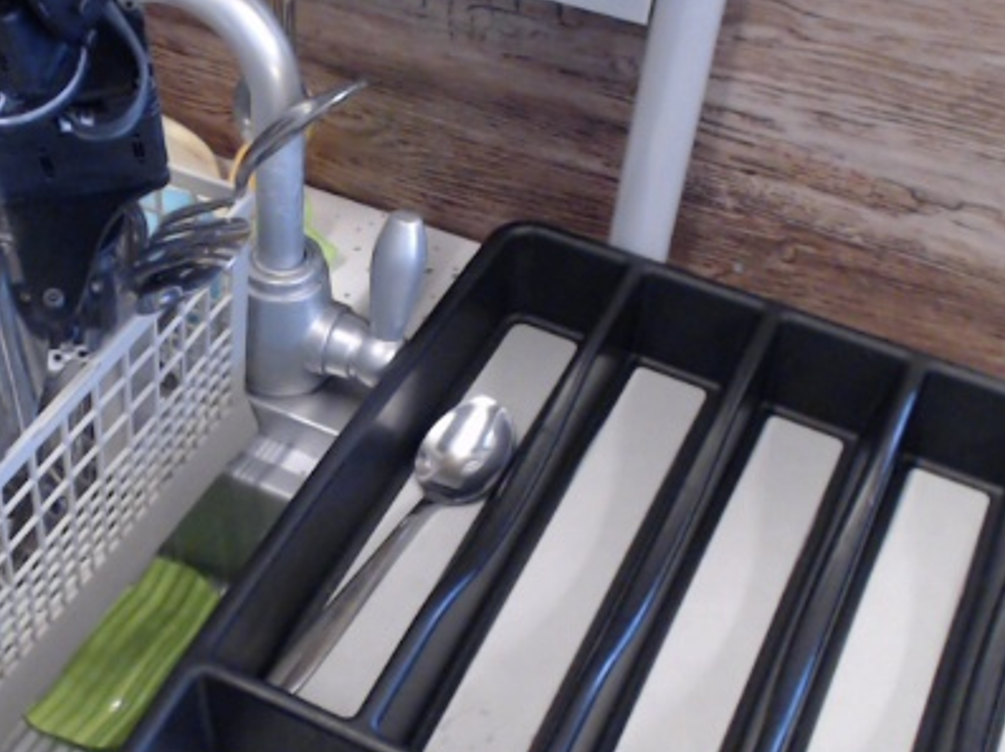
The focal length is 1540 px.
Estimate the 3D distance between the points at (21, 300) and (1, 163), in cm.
4.5
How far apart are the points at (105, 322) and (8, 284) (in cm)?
5.0
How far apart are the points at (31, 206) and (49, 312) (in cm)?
3.3
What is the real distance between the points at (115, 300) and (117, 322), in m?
0.02
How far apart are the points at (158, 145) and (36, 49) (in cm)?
5.0
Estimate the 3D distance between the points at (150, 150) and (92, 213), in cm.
2.4
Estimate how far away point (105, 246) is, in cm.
43.0
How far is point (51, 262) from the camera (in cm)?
40.8
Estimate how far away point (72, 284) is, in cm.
40.5
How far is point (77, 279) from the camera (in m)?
0.41
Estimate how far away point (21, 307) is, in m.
0.43
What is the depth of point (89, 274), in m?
0.42
